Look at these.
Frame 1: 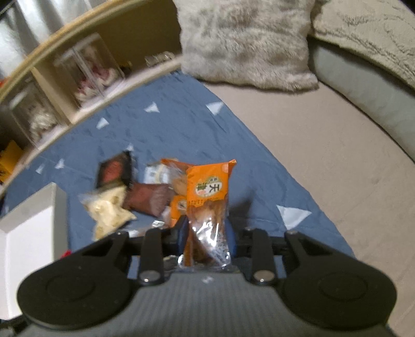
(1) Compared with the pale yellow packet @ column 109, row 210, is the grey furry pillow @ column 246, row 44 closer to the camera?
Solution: No
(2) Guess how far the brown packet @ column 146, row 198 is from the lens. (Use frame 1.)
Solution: 287 mm
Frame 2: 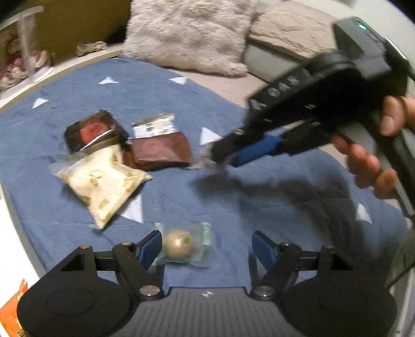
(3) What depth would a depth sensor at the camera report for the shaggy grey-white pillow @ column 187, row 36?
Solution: 361 mm
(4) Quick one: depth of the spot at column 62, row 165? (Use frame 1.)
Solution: 397 mm
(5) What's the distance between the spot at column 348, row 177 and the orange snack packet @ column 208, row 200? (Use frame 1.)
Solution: 251 mm
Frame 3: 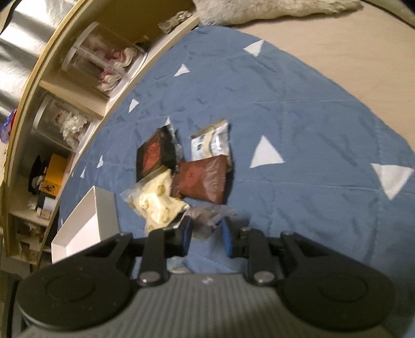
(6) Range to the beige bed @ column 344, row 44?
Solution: 180 mm
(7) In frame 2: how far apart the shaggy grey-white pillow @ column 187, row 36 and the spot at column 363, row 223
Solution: 527 mm
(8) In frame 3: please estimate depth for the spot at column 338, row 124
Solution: 156 mm
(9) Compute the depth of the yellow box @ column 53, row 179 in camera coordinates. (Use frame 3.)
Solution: 650 mm
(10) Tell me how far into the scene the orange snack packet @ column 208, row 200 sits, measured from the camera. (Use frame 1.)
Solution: 156 mm
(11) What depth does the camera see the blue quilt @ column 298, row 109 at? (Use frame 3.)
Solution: 191 mm
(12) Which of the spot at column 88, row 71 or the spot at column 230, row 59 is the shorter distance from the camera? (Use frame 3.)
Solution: The spot at column 230, row 59
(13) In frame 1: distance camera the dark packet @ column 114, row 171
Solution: 317 mm
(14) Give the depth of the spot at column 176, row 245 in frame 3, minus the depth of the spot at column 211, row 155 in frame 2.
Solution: -75 mm
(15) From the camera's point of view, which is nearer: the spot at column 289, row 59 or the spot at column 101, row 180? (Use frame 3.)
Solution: The spot at column 289, row 59
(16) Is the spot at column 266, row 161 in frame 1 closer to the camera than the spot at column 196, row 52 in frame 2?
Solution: Yes
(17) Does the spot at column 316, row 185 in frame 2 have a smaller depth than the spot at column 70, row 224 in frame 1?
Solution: Yes
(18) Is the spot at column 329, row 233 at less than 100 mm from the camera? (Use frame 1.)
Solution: No
